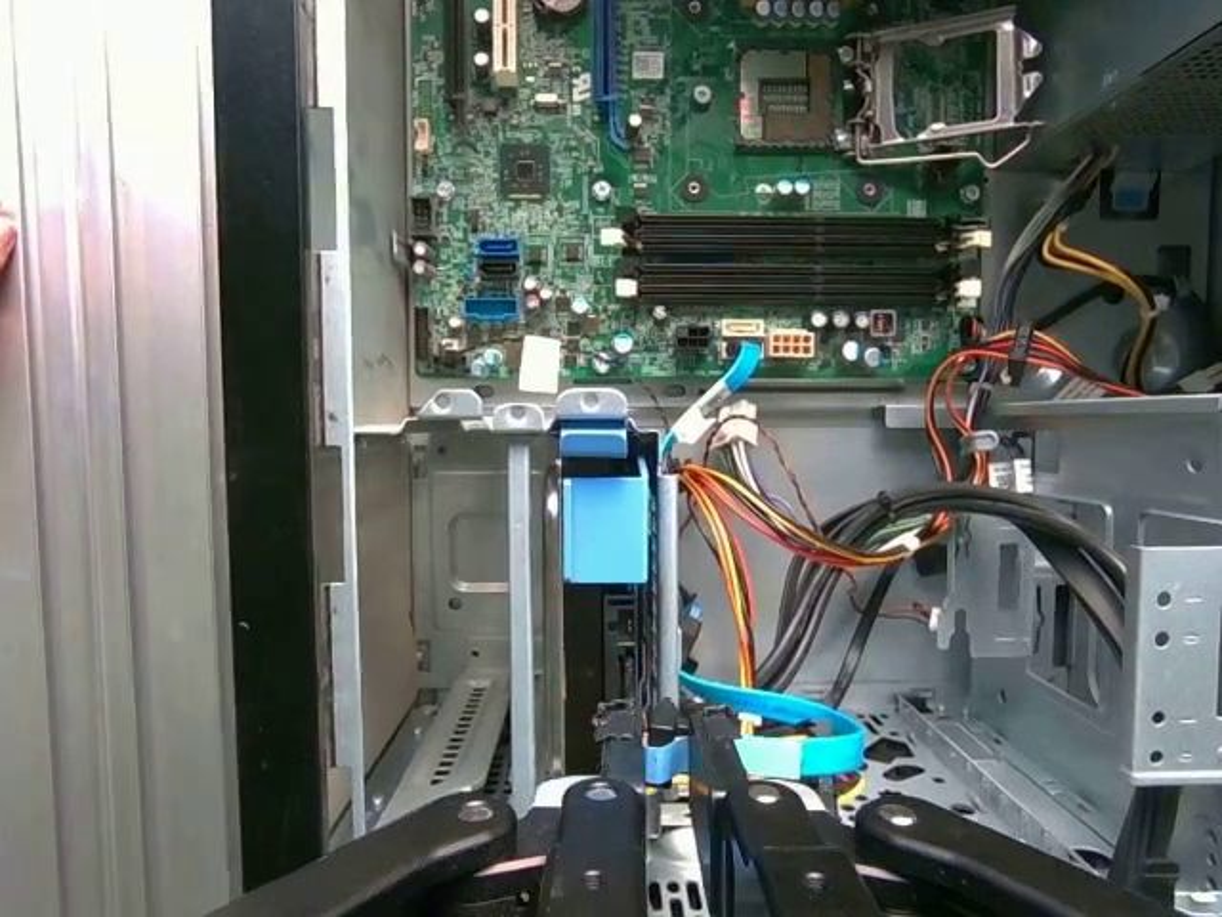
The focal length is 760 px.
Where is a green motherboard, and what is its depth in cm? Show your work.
Pixel: (642, 195)
Edge pixels: (413, 191), (982, 191)
Size in pixels = 982 − 413 = 569 px
Actual size ≈ 24.6 cm
Distance = focal length × actual size / size in pixels = 760 × 24.6 / 569 = 32.9 cm
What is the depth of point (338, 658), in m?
0.179
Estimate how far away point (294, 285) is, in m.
0.167
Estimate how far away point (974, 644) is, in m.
0.295
